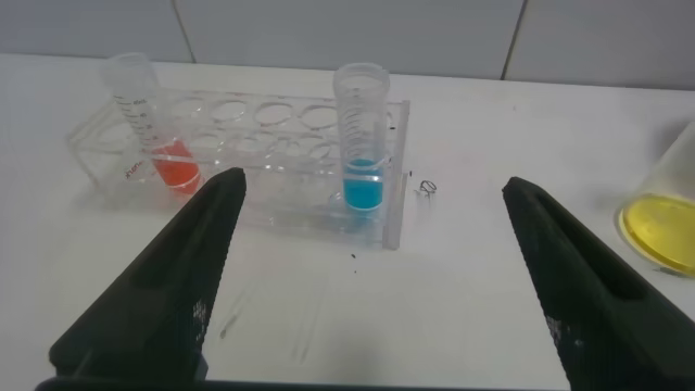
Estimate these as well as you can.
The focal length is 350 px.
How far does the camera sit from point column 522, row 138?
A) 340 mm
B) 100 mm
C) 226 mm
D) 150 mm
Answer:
A
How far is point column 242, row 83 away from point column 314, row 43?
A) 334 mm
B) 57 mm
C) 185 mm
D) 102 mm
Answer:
D
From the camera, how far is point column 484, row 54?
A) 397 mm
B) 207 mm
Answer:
A
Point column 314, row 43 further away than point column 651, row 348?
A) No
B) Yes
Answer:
B
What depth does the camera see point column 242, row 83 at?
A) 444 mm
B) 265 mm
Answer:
A
